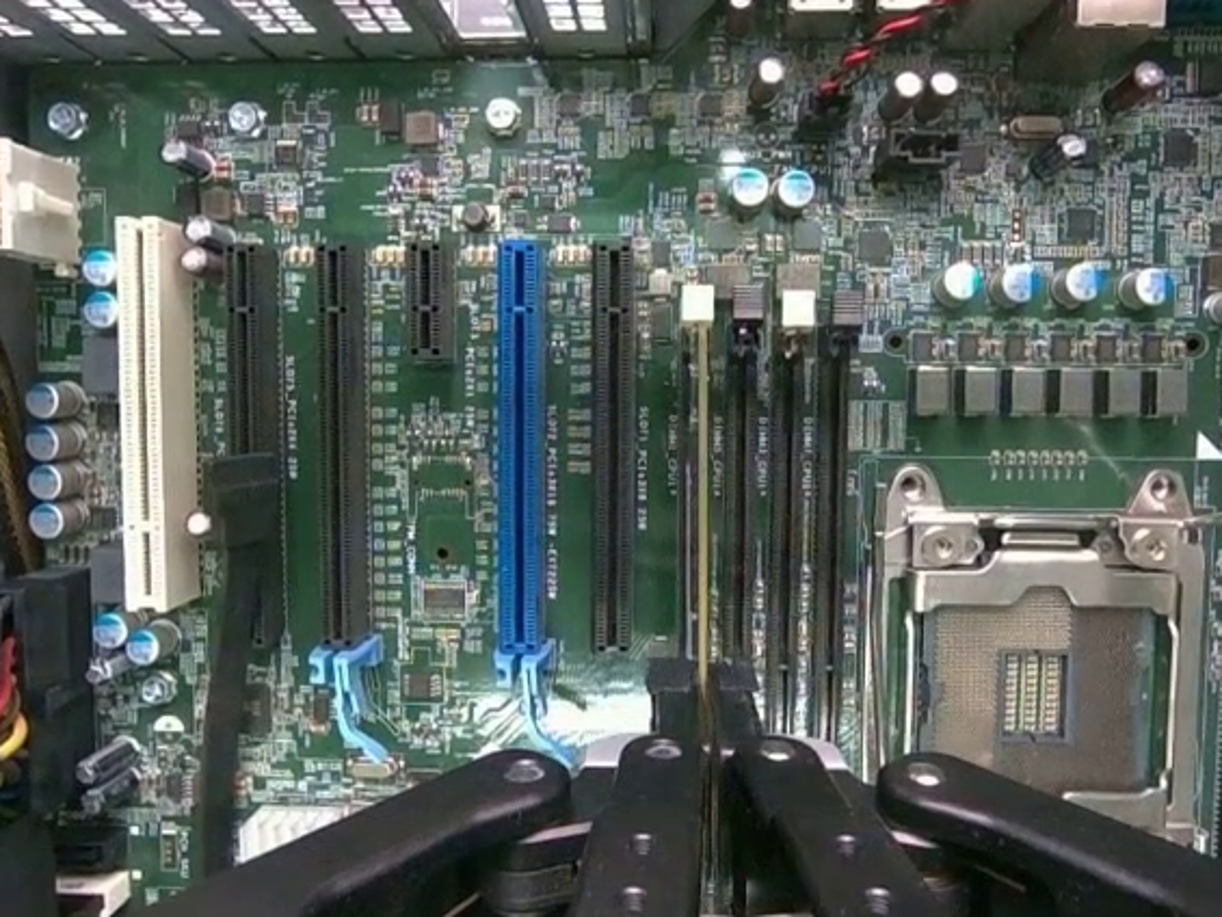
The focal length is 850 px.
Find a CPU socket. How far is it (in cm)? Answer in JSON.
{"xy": [1030, 684], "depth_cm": 19.4}
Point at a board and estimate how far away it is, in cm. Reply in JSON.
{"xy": [453, 470], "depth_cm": 19.8}
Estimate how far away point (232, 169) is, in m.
0.195
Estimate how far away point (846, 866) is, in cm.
8.0
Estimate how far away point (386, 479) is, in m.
0.198
